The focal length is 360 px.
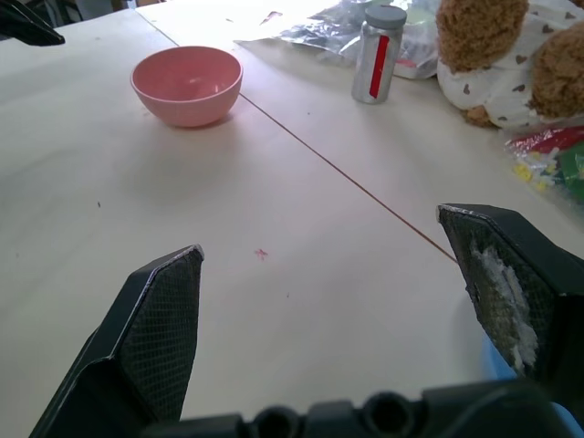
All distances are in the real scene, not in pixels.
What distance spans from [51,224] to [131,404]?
32.2cm

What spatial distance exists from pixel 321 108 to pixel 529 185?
24.7cm

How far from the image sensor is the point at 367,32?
16.16 inches

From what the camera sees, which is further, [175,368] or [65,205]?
[65,205]

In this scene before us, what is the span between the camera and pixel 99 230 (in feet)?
1.06

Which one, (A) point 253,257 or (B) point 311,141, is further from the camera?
(B) point 311,141

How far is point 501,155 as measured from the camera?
397mm

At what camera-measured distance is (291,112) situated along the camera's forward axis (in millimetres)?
443

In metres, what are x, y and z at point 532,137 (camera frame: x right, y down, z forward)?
(0.264, -0.088, 0.382)

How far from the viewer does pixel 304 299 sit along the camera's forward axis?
28.0 cm

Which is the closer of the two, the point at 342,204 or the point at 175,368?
the point at 175,368

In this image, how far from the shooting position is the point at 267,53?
0.54 meters

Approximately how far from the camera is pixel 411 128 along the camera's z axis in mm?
432

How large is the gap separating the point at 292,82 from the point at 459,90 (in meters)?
0.21

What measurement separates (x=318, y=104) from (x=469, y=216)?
0.41 metres

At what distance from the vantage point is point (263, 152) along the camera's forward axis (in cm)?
40.1

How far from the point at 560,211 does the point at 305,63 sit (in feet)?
1.22

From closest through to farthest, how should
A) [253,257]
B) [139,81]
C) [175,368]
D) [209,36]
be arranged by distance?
1. [175,368]
2. [253,257]
3. [139,81]
4. [209,36]

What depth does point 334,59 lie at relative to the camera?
54.0 centimetres

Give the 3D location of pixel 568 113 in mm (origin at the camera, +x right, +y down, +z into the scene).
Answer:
(281, -105, 354)

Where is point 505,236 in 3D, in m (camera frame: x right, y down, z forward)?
(0.042, 0.003, 0.068)

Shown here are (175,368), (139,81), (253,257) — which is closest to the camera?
(175,368)

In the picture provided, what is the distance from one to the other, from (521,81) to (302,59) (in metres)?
0.29
